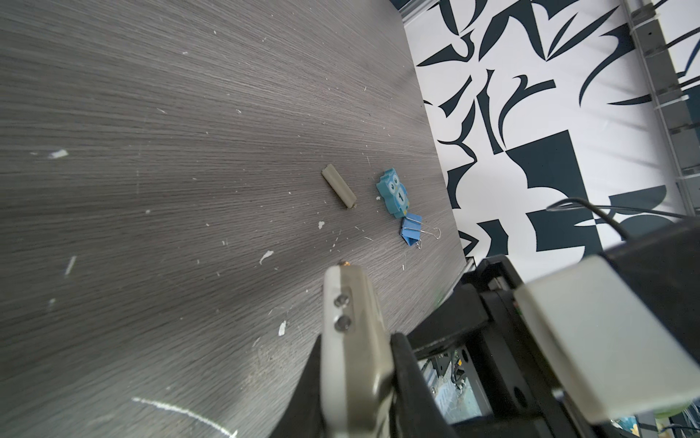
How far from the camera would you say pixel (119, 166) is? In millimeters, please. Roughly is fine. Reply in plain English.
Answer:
I'd estimate 153 millimeters.
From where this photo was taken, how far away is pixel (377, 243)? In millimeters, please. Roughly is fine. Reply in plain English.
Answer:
The camera is 360 millimeters from pixel (377, 243).
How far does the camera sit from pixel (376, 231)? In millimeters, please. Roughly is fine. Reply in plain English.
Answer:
Its depth is about 365 millimeters.
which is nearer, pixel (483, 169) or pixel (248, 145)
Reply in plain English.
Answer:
Pixel (248, 145) is nearer.
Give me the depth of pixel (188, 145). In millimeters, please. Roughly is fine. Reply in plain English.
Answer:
That's 187 millimeters.
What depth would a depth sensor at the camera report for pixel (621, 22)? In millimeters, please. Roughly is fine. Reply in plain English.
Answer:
Estimated at 516 millimeters.
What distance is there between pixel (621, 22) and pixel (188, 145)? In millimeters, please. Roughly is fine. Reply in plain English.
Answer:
It's about 828 millimeters.
